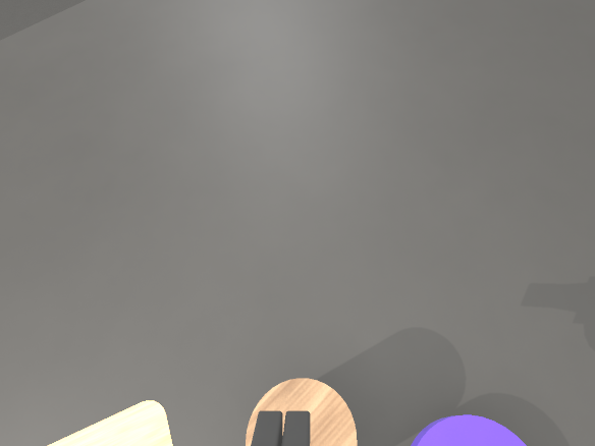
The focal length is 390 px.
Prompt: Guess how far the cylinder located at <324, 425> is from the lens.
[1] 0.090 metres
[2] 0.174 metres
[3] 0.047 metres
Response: 2

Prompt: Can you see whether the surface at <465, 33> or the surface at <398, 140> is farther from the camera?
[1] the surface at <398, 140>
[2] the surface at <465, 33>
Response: 2

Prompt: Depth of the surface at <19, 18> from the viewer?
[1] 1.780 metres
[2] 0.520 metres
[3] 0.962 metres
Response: 1

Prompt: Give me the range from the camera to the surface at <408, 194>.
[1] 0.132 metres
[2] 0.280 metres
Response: 2

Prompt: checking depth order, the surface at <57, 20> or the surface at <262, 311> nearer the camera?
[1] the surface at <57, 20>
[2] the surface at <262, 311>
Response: 2

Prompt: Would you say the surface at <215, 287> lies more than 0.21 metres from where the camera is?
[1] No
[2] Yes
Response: 2

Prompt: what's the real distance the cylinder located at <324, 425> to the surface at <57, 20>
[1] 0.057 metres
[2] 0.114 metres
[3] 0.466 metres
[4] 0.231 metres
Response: 3

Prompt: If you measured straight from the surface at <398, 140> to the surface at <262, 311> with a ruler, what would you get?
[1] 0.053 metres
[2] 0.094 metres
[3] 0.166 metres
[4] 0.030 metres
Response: 3

